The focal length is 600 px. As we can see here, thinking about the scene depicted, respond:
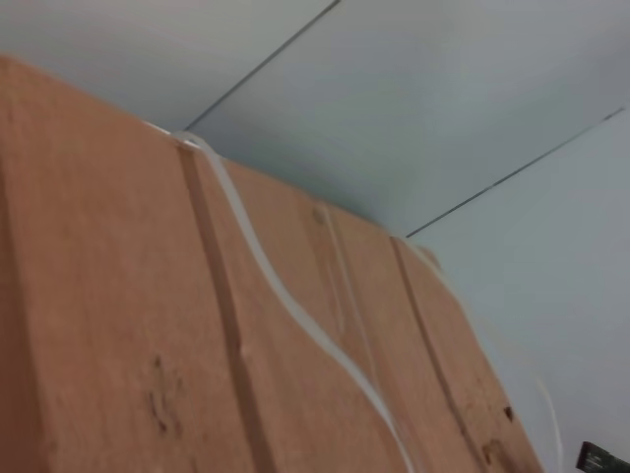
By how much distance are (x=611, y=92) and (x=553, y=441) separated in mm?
431

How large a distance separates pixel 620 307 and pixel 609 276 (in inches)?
1.52

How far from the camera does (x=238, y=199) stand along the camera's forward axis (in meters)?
0.300

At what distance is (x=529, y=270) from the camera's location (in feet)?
2.540

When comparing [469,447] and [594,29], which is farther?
[594,29]

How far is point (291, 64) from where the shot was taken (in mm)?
662

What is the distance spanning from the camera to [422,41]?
66.0 cm

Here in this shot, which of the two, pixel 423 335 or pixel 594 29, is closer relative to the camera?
pixel 423 335

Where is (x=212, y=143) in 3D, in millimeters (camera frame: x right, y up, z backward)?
(-117, 117, -731)

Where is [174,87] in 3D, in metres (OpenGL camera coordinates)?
(-0.144, 0.164, -0.650)

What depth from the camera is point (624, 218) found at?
720 mm

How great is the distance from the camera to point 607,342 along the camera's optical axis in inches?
28.07

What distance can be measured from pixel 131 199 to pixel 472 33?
533 mm

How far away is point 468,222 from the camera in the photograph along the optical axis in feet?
2.713

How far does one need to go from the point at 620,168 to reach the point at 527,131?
0.118 meters

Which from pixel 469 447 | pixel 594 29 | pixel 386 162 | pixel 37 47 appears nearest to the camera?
pixel 469 447

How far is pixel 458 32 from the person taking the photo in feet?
2.147

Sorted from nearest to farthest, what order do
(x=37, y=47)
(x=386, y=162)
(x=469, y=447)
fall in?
(x=469, y=447)
(x=37, y=47)
(x=386, y=162)

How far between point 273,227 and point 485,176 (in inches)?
22.72

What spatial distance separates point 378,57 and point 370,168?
168mm

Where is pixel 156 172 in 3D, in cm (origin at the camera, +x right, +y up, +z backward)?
(-6.5, 2.8, -25.6)

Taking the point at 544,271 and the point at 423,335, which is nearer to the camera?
the point at 423,335

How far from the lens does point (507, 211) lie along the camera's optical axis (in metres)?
0.798
